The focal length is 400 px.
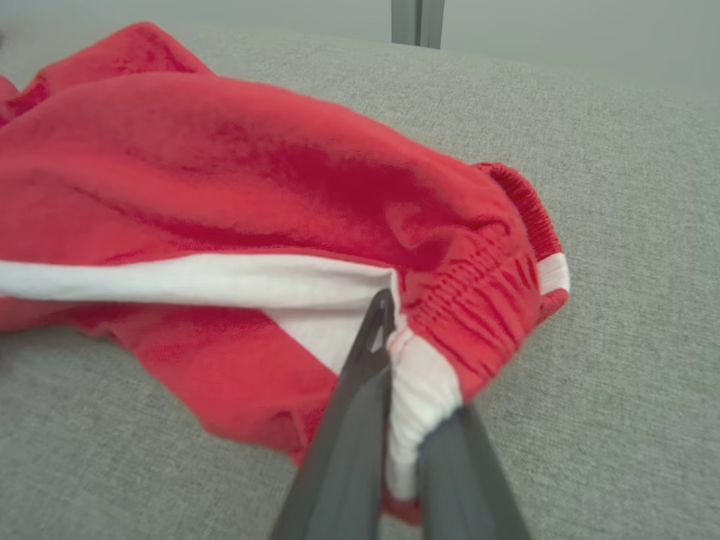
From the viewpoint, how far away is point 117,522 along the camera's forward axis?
0.390 feet

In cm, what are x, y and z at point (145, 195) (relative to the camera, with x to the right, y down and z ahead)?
(-6.7, -2.3, 12.8)

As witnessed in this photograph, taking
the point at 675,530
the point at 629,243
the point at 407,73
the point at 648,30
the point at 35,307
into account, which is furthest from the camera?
the point at 648,30

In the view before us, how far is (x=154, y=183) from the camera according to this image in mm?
130

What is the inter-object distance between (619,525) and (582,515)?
1.0cm

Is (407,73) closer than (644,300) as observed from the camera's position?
No

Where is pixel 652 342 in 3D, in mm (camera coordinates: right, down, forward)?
(106, 26, 136)

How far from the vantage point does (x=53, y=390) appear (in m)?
0.144

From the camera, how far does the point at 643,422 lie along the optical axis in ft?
0.397

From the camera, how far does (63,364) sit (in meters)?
0.149

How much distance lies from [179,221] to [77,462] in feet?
0.275

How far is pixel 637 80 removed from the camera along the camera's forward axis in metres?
0.264

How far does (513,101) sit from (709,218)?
0.126 meters

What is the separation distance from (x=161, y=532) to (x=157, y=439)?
0.027 meters

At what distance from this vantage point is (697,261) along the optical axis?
15.7cm

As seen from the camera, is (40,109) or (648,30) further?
(648,30)

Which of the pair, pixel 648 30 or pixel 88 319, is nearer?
pixel 88 319

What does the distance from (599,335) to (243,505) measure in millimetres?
132

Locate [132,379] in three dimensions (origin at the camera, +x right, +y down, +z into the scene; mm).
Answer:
(-80, 38, 143)

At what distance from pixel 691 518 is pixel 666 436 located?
0.075 feet

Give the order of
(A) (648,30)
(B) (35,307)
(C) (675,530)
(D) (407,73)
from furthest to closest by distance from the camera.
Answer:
(A) (648,30) > (D) (407,73) > (B) (35,307) > (C) (675,530)

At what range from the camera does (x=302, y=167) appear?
118mm

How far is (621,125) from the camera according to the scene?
0.732 feet
